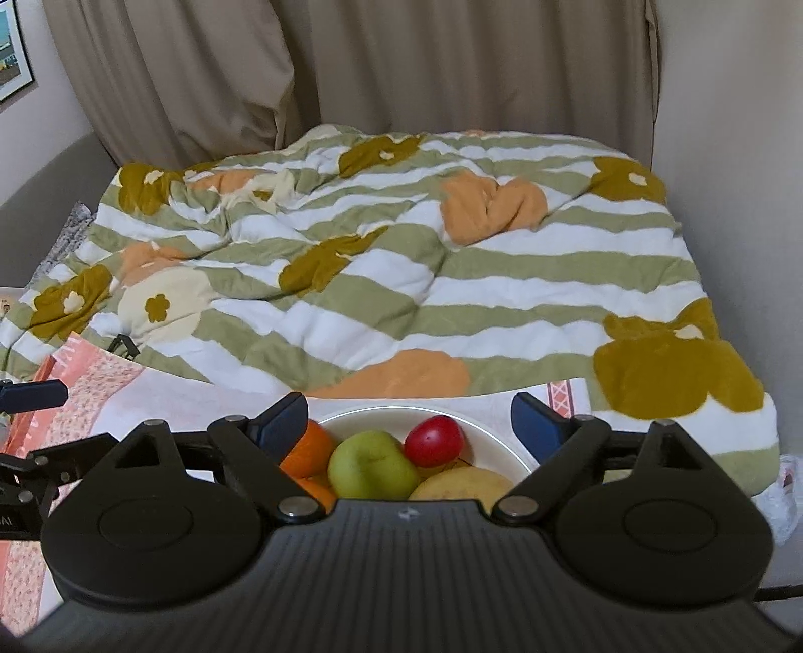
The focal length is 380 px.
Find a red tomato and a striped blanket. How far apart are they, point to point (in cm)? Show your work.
Red tomato: pixel (436, 440), depth ≈ 20.1 cm
Striped blanket: pixel (347, 263), depth ≈ 63.4 cm
Gap in the image plane ≈ 19.1 cm
Depth gap = 63.4 - 20.1 = 43.3 cm
Total distance = √(gap in the image plane² + depth gap²) = √(19.1² + 43.3²) = 47.3 cm
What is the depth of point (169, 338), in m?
0.636
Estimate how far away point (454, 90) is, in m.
1.039
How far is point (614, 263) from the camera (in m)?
0.558
